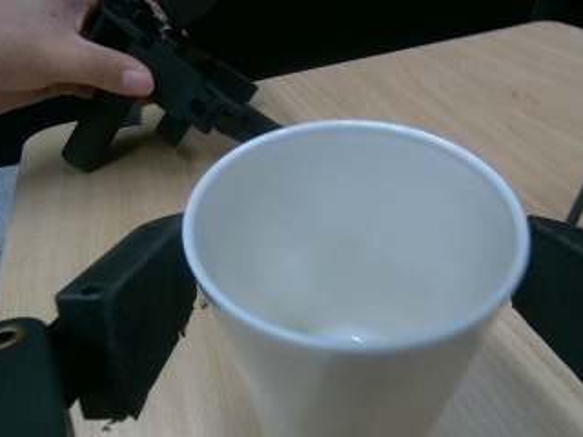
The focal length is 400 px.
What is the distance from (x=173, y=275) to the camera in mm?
83

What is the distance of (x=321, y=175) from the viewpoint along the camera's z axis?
4.56 inches

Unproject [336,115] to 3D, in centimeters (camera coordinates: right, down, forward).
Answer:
(3.8, -8.6, 32.9)

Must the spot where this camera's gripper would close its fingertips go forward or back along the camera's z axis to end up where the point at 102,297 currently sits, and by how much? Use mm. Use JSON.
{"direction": "back", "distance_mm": 49}

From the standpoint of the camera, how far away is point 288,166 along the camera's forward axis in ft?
0.359

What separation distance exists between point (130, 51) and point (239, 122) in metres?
0.072

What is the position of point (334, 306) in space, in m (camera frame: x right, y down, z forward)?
(0.017, 0.034, 0.153)

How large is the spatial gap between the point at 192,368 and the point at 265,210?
0.096 metres

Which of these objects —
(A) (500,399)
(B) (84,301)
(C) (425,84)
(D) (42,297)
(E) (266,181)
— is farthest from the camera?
(C) (425,84)

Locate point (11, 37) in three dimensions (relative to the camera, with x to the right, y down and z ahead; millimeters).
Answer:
(-143, -93, 210)

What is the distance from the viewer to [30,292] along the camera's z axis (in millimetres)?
213

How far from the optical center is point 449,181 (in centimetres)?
10.5

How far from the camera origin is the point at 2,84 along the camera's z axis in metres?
0.222

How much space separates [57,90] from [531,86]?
0.381 metres

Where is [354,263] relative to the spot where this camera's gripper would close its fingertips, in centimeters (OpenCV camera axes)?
(0.7, 0.7, 2.6)

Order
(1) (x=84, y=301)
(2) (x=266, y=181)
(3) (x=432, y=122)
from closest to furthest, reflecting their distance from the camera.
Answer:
(1) (x=84, y=301) → (2) (x=266, y=181) → (3) (x=432, y=122)

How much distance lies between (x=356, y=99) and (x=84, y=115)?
214 millimetres

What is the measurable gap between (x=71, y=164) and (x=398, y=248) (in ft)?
0.830

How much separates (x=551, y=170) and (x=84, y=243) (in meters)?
0.298

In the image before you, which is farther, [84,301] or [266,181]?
[266,181]

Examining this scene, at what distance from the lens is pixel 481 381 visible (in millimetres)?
155

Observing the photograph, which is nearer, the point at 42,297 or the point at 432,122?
the point at 42,297

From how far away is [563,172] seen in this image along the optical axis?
0.252 metres

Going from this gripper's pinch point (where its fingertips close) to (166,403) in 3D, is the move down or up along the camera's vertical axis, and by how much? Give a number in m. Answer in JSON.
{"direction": "down", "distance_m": 0.066}

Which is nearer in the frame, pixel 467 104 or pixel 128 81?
pixel 128 81

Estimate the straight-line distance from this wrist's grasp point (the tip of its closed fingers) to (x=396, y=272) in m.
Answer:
0.029

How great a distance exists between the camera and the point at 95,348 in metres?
0.066
